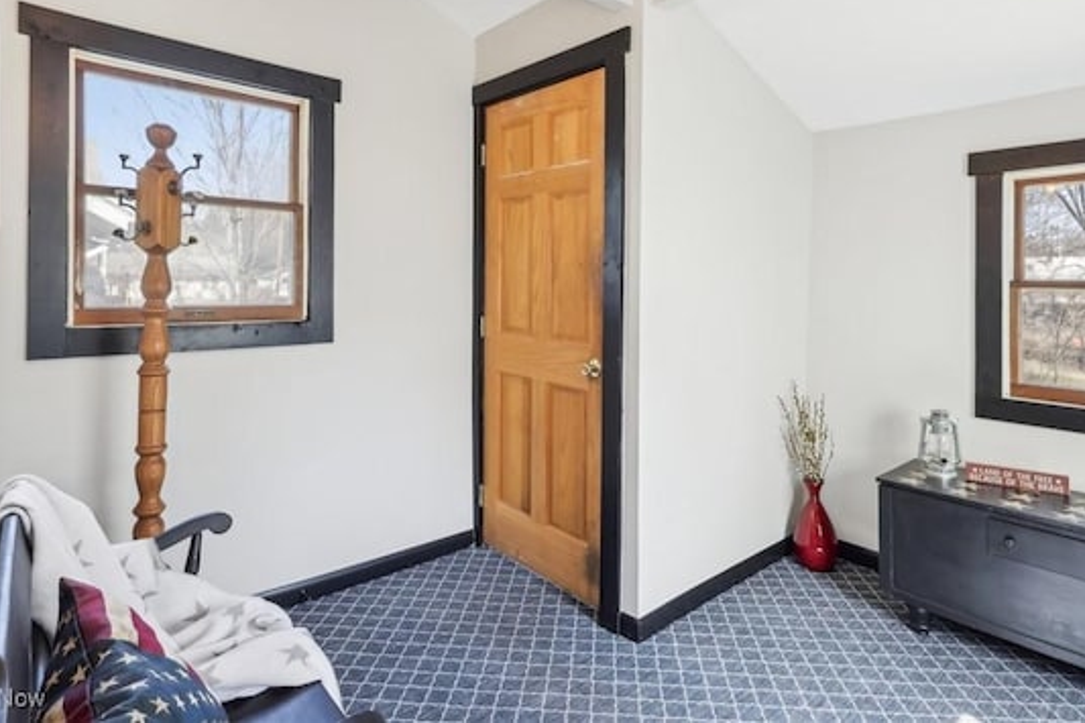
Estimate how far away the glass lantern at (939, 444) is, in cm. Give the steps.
Edges: (933, 409), (942, 479)
Actual size ≈ 28.9 cm
Size in the image = √((942 − 933)² + (479 − 409)²) = 71 px
Focal length ≈ 650 px
Depth = focal length × actual size ÷ size in the image = 650 × 28.9 ÷ 71 = 264.6 cm
